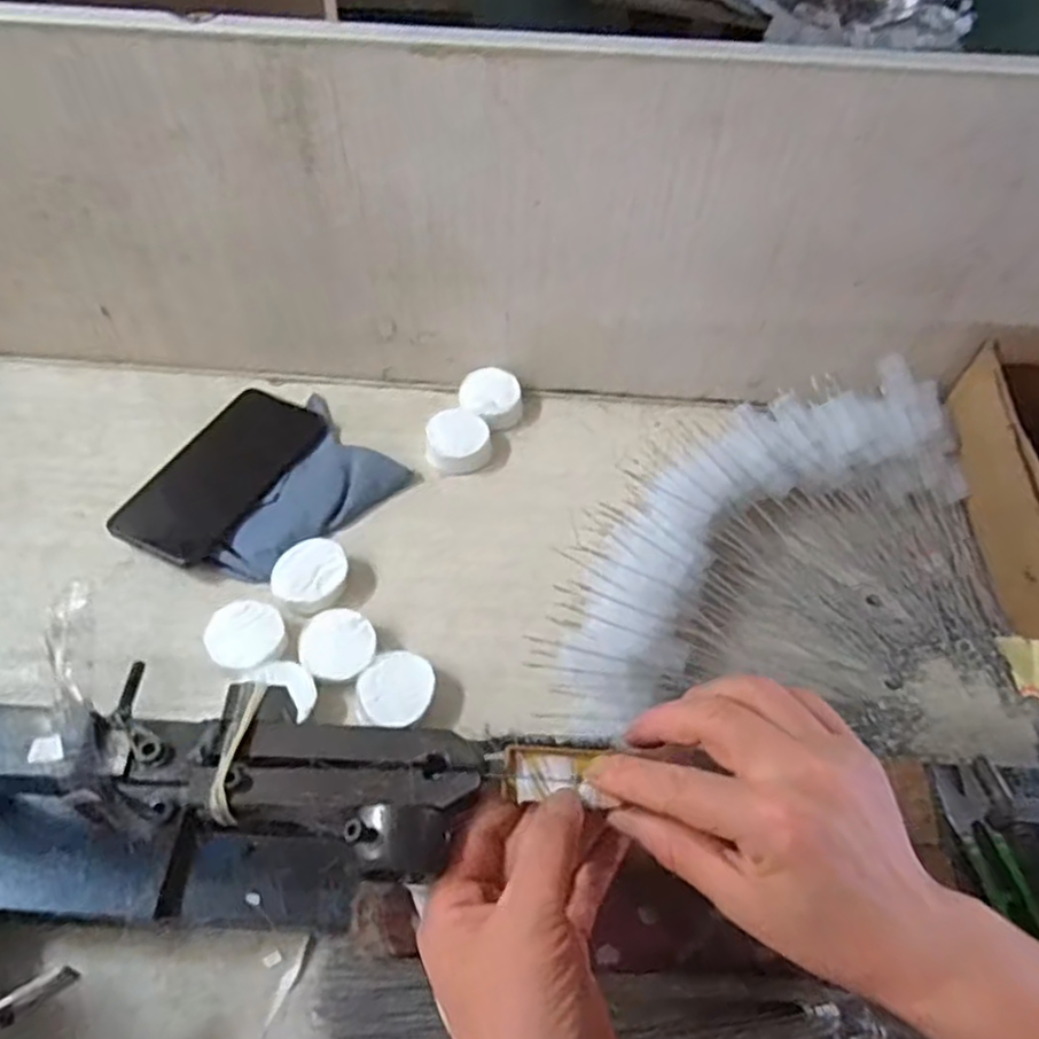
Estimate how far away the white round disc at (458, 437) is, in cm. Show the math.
Endpoints: (458, 407), (458, 475)
Physical span ~ 5.3 cm
Span in pixels = 475 - 407 = 68 px
Focal length ~ 800 px
Distance = focal length * physical span / span in pixels = 800 * 5.3 / 68 = 62.4 cm
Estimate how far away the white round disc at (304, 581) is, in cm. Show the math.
Endpoints: (270, 577), (347, 576)
Physical span ~ 5.2 cm
Span in pixels = sqrt((347 - 270)**2 + (577 - 576)**2) = 77 px
Distance = focal length * physical span / span in pixels = 800 * 5.2 / 77 = 54.0 cm
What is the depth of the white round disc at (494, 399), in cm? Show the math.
Endpoints: (458, 399), (523, 399)
Physical span ~ 5.2 cm
Span in pixels = 523 - 458 = 65 px
Distance = focal length * physical span / span in pixels = 800 * 5.2 / 65 = 64.0 cm
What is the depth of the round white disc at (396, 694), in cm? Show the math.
Endpoints: (354, 689), (435, 689)
Physical span ~ 5.0 cm
Span in pixels = 435 - 354 = 81 px
Distance = focal length * physical span / span in pixels = 800 * 5.0 / 81 = 49.4 cm
